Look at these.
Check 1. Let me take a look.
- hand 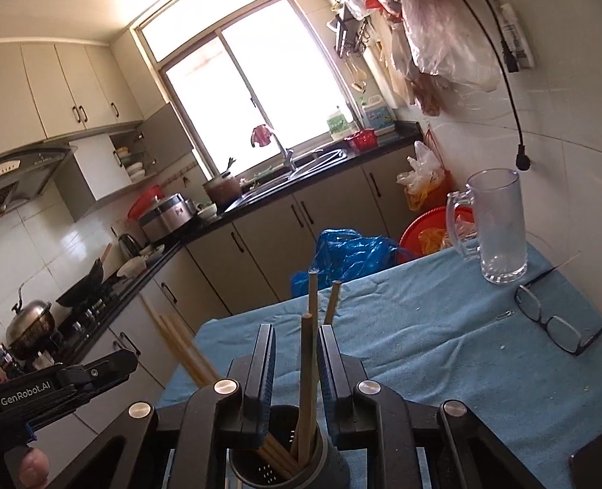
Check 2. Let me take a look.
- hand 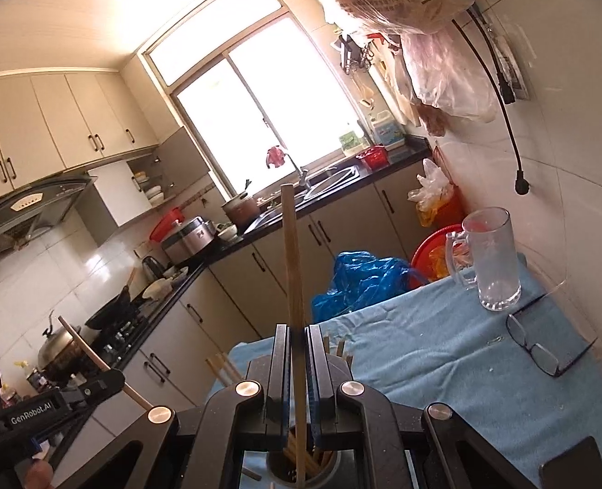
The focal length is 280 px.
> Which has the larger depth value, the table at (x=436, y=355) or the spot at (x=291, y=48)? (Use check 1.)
spot at (x=291, y=48)
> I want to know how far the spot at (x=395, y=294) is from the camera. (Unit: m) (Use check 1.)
0.44
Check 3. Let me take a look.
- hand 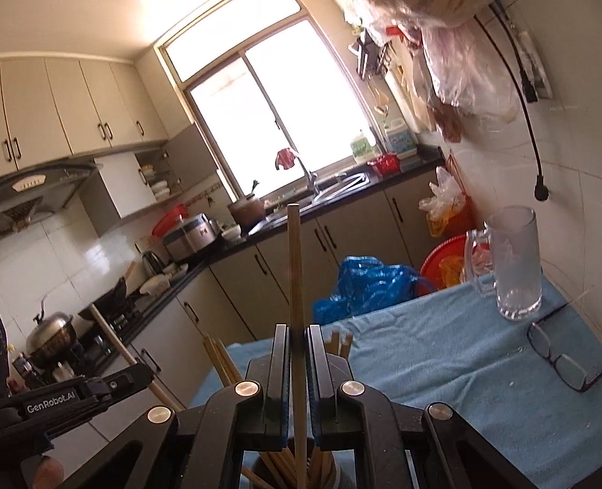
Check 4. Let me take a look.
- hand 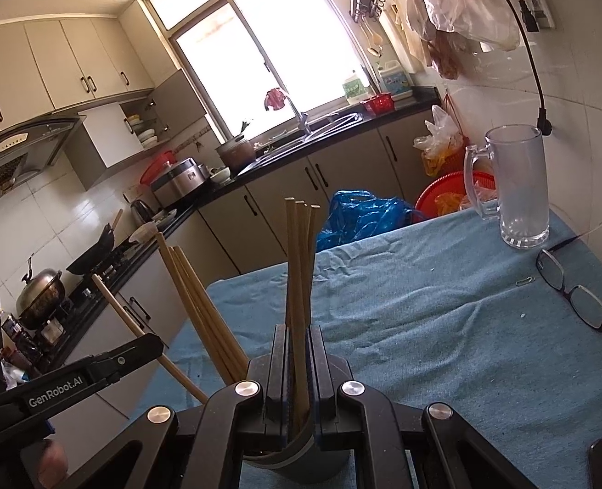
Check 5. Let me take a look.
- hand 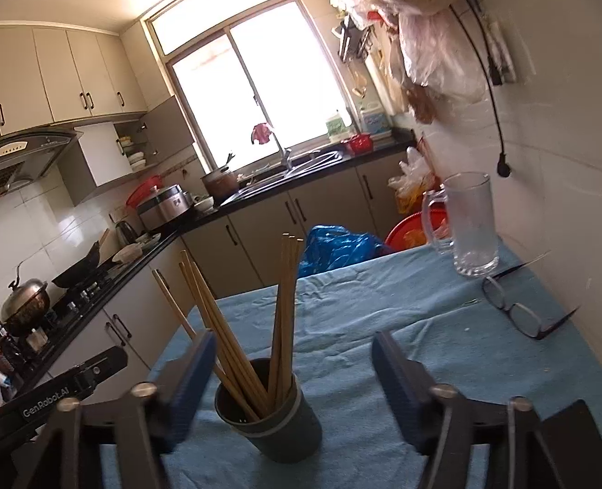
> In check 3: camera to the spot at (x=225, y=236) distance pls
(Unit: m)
1.76
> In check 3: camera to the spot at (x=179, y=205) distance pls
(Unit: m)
1.94
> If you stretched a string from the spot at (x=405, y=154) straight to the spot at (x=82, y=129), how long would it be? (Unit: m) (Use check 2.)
1.90
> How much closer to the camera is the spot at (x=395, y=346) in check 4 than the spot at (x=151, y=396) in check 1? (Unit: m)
0.67
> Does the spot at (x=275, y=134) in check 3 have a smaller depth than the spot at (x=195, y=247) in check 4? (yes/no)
no
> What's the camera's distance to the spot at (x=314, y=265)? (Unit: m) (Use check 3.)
1.51
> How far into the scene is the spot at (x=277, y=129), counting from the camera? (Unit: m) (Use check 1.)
1.87
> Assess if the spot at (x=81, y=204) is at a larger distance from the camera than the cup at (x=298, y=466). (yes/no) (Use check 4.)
yes
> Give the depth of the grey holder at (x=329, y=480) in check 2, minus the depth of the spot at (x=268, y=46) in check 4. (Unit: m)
-1.37
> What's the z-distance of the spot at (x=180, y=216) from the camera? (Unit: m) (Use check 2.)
1.96
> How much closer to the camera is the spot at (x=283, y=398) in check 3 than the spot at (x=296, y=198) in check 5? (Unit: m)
1.38
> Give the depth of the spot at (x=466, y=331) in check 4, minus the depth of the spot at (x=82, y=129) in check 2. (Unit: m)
-1.01
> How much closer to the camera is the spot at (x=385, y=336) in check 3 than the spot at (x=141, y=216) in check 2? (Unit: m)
1.29
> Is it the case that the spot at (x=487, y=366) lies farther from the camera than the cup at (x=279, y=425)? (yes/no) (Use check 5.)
yes
